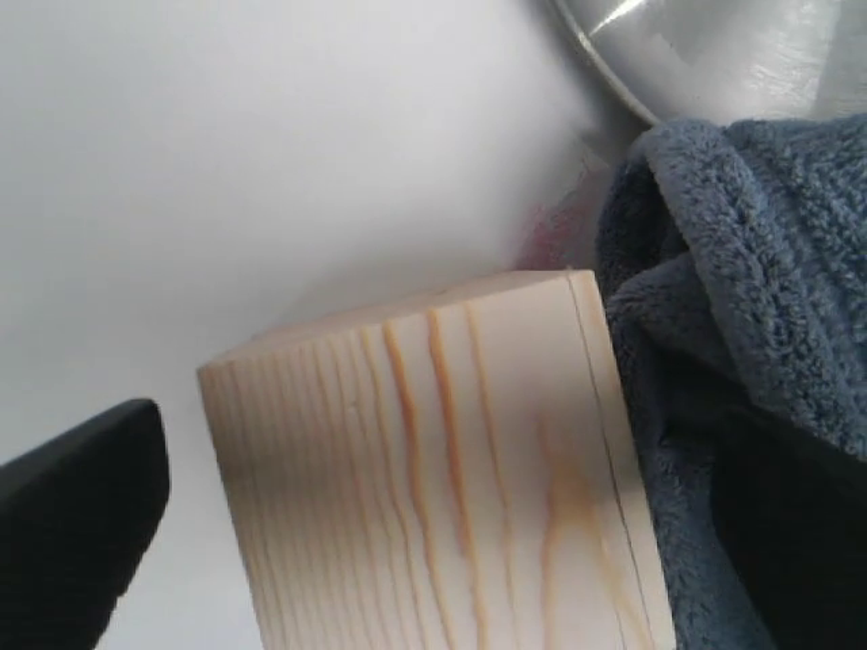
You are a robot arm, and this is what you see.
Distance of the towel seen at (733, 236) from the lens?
Roughly 13.6 cm.
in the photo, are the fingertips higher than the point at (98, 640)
Yes.
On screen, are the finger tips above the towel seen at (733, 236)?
No.
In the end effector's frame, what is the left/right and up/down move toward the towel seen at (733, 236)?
That's 6.0 cm to the right and 3.8 cm up.
